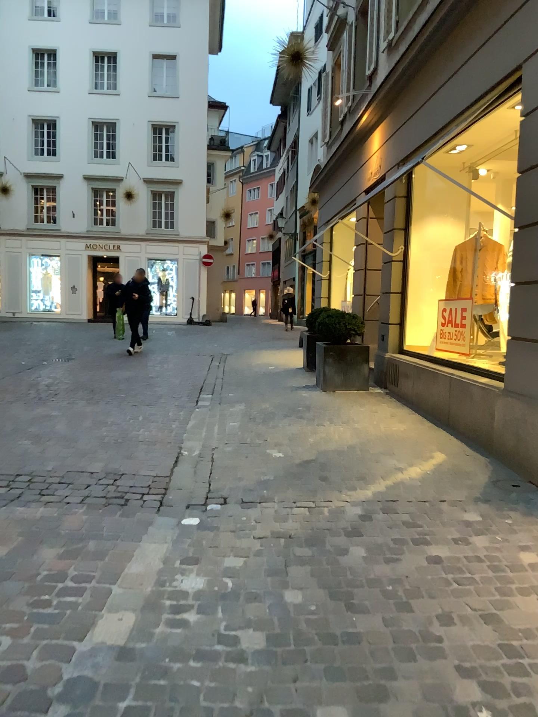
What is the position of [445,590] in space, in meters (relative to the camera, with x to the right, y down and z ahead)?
(0.74, 1.00, 2.49)

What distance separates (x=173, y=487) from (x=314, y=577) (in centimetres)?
138

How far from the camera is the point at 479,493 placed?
373cm

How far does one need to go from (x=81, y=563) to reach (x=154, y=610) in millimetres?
524

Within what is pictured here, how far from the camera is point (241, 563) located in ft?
9.06

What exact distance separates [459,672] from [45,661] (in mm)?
1371

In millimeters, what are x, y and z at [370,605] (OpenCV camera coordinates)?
(409, 1019, 2391)

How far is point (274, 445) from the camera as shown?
478cm

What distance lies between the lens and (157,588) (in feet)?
8.17

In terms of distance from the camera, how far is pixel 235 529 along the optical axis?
3148 millimetres

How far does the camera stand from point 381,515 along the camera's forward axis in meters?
3.36

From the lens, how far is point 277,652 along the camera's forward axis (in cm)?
207

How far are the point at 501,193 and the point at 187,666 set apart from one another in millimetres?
3846

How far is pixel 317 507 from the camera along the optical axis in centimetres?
349

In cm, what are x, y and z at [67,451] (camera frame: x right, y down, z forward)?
(-148, 74, 440)

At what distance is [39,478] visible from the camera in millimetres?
3770
